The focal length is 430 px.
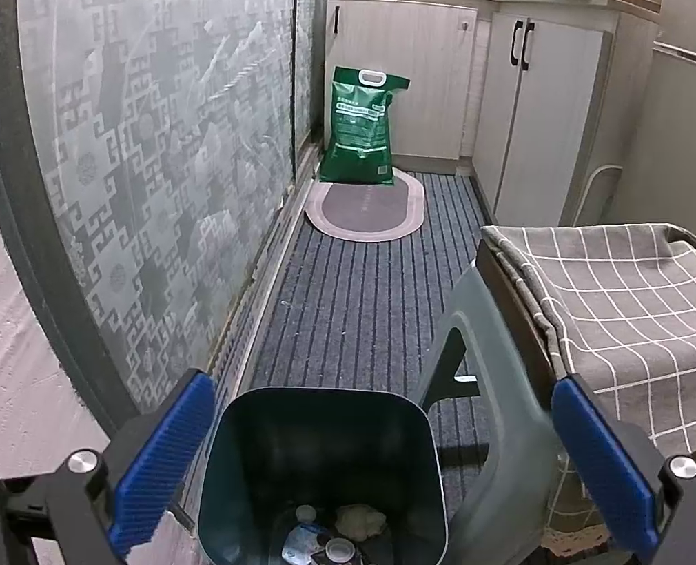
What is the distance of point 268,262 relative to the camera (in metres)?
0.942

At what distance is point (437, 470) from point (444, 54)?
139.1 cm

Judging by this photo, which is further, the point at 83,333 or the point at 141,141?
the point at 141,141

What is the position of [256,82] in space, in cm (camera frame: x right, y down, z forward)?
(-18.1, -37.7, 72.9)

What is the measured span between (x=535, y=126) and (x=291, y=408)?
81.5 centimetres

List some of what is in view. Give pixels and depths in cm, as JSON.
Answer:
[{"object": "grey plastic stool", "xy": [494, 404], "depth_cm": 31.8}, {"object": "dark teal trash bin", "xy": [253, 461], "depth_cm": 48.6}, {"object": "green sack", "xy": [364, 127], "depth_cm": 141.1}, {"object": "checked cloth", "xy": [646, 323], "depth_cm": 29.5}, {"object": "oval mat", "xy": [367, 209], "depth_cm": 135.4}]

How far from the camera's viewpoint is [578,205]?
2.287 feet

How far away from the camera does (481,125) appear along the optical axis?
1.406 metres

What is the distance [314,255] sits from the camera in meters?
1.149

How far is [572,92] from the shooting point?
660 millimetres

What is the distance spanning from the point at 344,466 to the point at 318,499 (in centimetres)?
10.7

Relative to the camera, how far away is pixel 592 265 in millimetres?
359

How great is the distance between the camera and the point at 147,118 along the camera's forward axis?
0.390 meters

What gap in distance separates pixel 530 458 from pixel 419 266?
2.901ft

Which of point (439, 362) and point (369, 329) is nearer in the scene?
point (439, 362)

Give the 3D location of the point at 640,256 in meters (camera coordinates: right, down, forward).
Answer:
(0.304, -0.023, 0.365)

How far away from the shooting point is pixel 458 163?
1580mm

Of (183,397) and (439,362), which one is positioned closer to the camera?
(183,397)
